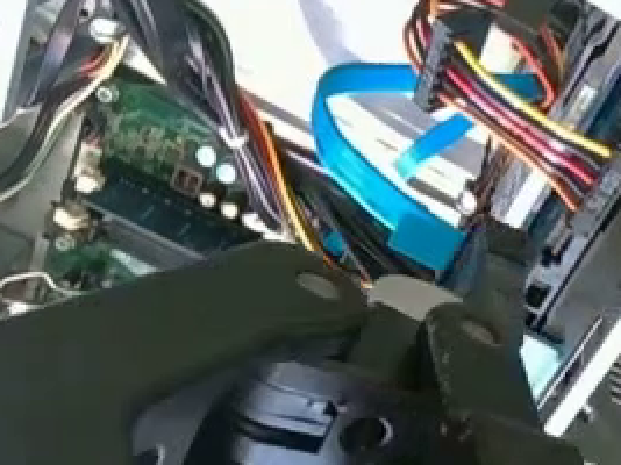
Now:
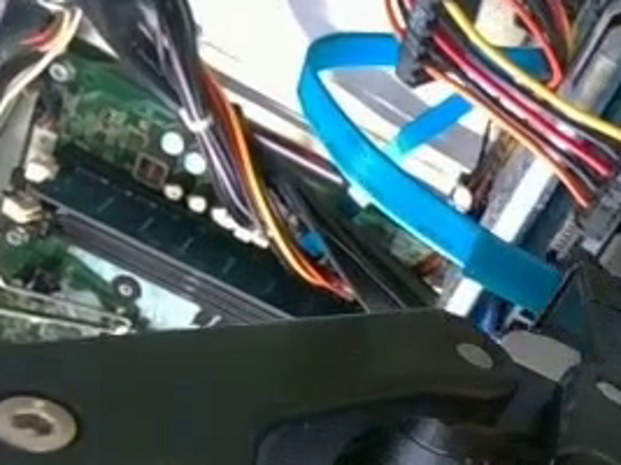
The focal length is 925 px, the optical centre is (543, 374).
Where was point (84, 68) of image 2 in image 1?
[127, 90]
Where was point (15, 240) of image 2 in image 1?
[62, 246]
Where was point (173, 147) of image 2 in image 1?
[207, 160]
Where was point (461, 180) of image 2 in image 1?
[467, 186]
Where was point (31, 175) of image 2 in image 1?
[81, 187]
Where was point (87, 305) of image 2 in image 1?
hidden
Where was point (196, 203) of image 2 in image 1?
[228, 209]
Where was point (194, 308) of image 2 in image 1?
hidden
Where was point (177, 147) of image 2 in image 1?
[211, 160]
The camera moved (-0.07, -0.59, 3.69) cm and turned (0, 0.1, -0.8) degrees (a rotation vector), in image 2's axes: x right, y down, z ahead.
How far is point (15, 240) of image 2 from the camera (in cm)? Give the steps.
Same point in image 1: (62, 246)
Lens distortion: too large to triangulate
Estimated depth ≈ 35.1 cm
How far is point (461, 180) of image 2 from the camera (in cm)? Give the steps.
Same point in image 1: (467, 186)
Lens distortion: small
With the camera's turn undone = (467, 186) rotated by (0, -0.1, 0.8) degrees = (468, 185)
Parallax in x = 468 - 461 = 7 px, too small to triangulate
Estimated depth ≈ 30.4 cm
